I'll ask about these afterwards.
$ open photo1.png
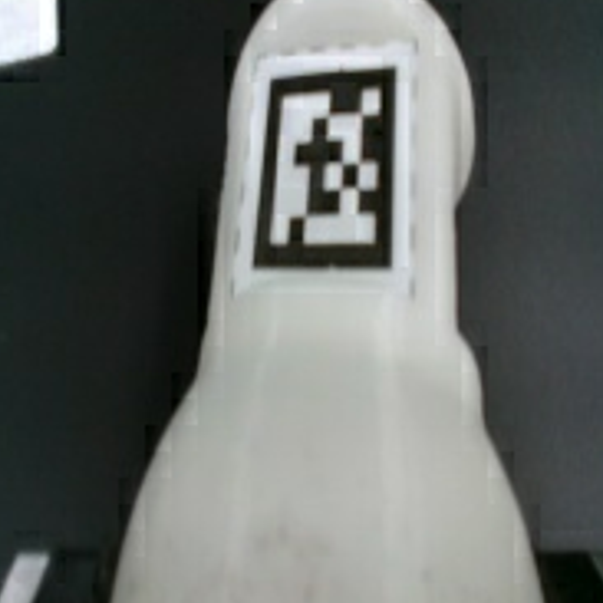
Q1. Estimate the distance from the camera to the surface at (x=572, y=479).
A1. 12.0cm

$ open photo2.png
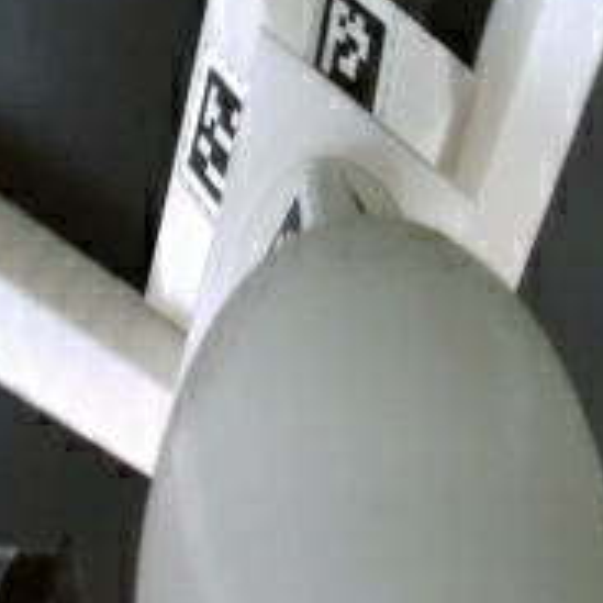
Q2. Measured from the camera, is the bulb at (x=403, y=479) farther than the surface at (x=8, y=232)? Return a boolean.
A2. false

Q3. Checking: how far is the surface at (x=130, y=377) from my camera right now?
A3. 16.4cm

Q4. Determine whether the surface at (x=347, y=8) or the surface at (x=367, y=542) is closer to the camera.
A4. the surface at (x=367, y=542)

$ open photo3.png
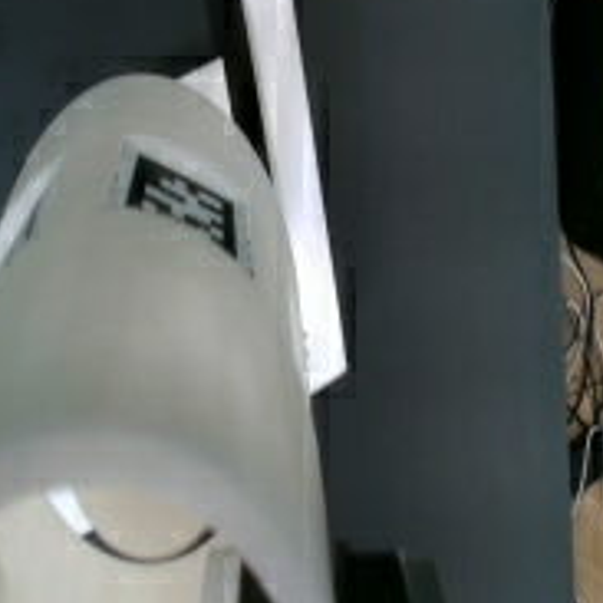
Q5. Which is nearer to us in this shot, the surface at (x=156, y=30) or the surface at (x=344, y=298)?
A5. the surface at (x=156, y=30)

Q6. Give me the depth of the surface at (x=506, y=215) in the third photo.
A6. 32.7cm

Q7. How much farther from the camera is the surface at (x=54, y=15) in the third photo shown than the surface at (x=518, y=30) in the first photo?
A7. 11.6cm

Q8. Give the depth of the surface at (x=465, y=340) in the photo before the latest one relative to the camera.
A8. 5.8cm

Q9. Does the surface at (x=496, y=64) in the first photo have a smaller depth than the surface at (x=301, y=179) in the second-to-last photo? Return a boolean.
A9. false

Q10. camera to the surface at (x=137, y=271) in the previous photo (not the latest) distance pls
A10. 18.8cm

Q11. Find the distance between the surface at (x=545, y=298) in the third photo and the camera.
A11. 34.3cm

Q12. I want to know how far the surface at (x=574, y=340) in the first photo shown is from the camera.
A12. 12.6cm

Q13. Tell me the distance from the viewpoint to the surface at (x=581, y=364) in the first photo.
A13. 12.5cm

